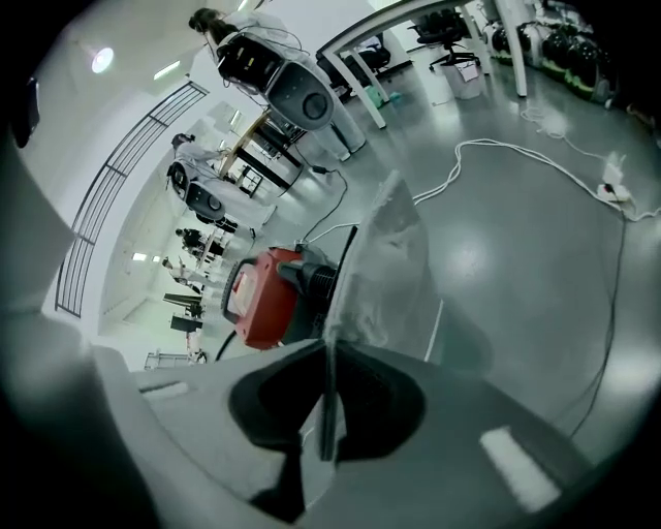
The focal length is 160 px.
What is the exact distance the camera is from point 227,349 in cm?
137.0

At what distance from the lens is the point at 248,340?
22.9 centimetres

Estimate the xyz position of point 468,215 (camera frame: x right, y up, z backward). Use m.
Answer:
(0.484, 0.174, -0.435)

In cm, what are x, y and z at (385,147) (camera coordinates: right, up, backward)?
(36.3, 79.0, -87.4)

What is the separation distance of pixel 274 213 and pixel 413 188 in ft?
5.187

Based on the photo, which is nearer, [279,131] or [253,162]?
[253,162]

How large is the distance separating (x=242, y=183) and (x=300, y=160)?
7.733 ft

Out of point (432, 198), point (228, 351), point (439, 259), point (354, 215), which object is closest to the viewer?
point (439, 259)

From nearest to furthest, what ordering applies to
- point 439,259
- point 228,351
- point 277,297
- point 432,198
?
point 277,297 < point 439,259 < point 432,198 < point 228,351

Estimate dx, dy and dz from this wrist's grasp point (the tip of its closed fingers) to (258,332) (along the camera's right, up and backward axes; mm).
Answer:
(-113, -58, -124)

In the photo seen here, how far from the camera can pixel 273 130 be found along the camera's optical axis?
2736mm

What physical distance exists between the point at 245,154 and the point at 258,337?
192.0cm

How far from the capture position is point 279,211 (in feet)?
5.433

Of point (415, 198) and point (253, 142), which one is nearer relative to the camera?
point (415, 198)

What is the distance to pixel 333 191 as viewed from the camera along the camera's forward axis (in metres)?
1.058

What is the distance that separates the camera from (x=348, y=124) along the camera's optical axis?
3.016ft

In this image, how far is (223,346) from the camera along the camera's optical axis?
148.9cm

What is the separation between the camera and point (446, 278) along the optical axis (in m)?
0.429

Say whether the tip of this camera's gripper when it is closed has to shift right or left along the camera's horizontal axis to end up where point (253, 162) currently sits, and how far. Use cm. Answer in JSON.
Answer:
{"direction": "left", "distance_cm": 86.5}

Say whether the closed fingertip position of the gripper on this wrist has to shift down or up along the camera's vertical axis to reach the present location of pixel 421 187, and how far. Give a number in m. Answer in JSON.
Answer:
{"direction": "up", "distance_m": 0.396}

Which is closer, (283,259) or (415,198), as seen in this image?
(283,259)

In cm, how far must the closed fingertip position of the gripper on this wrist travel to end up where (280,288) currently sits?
16.1

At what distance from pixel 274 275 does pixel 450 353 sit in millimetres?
501

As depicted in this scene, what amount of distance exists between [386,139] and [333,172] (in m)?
0.489

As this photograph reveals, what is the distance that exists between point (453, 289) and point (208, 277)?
15.484 feet

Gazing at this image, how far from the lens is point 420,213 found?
1.852 feet

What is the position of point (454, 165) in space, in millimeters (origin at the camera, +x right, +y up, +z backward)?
(545, 438, -515)
